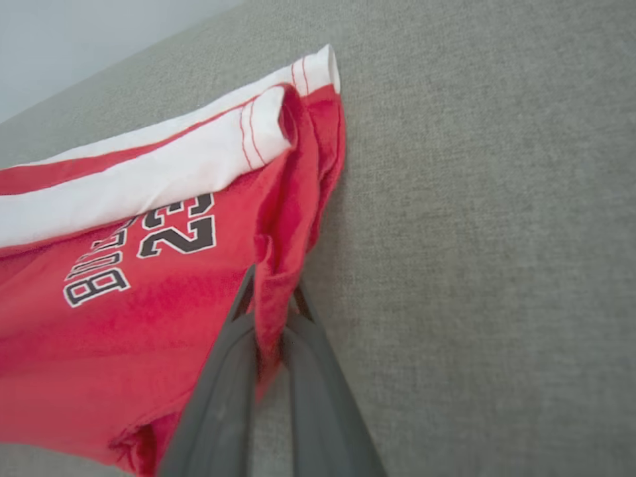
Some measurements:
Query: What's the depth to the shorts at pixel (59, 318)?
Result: approximately 0.114 m
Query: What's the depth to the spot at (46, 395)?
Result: approximately 0.110 m
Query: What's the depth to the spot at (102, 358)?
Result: approximately 0.114 m
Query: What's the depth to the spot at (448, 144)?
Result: approximately 0.119 m
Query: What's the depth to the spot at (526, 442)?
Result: approximately 0.086 m
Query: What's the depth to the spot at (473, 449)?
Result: approximately 0.088 m
